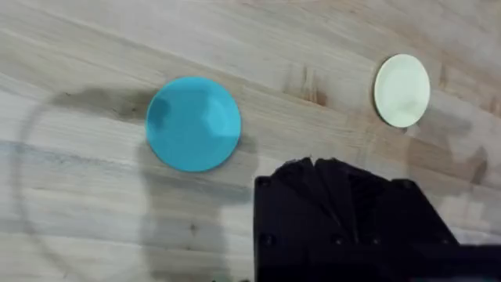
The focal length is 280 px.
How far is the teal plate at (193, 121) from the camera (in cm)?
33.6
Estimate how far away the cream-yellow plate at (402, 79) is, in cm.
44.1
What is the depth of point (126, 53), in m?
0.32
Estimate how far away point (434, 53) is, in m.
0.48
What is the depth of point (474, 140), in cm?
53.7
